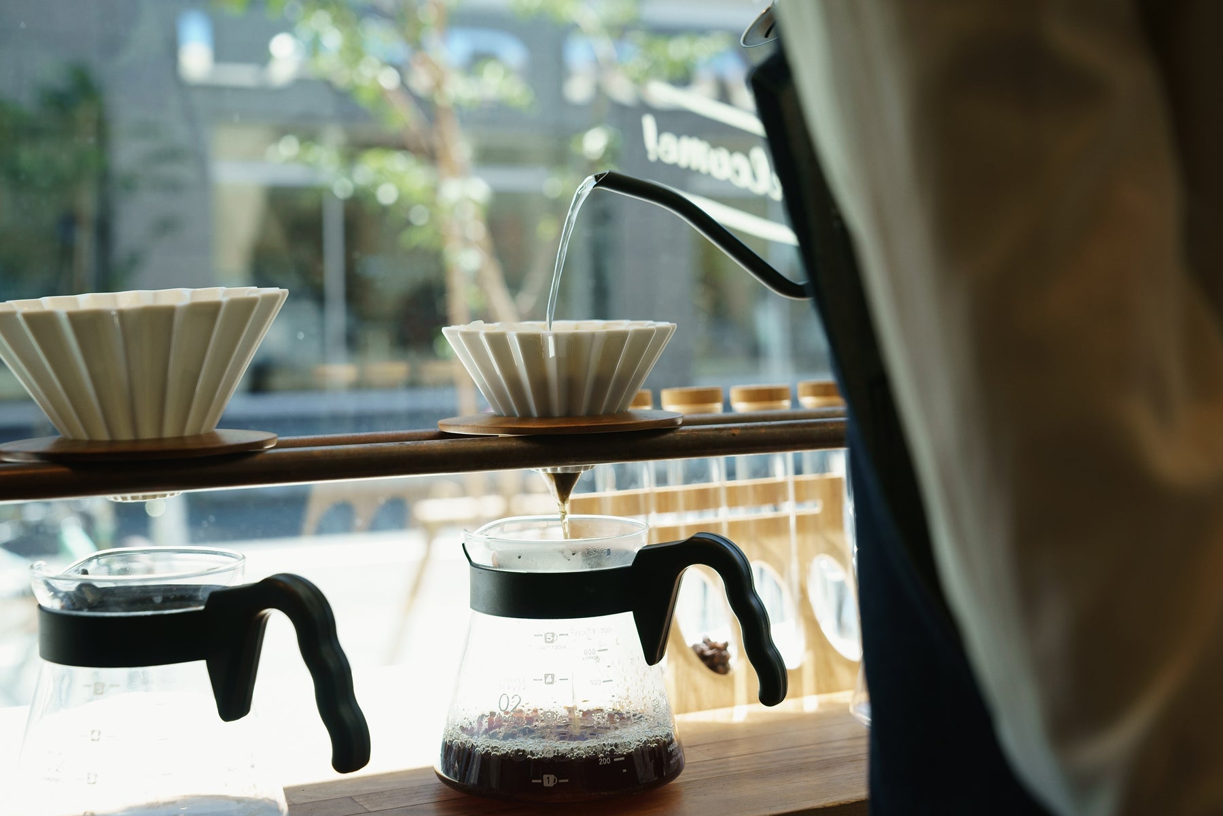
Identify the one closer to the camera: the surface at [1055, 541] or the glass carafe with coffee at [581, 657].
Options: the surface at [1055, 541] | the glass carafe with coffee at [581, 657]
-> the surface at [1055, 541]
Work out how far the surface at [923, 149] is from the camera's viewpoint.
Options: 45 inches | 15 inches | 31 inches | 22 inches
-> 22 inches
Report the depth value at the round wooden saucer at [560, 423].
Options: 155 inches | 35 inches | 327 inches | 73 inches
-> 35 inches
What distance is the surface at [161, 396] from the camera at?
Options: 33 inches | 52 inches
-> 33 inches
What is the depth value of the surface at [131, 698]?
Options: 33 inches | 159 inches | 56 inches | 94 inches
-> 33 inches
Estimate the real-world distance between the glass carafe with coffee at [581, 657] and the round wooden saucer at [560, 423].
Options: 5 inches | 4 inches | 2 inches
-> 5 inches
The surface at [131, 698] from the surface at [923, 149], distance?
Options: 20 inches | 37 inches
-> 20 inches
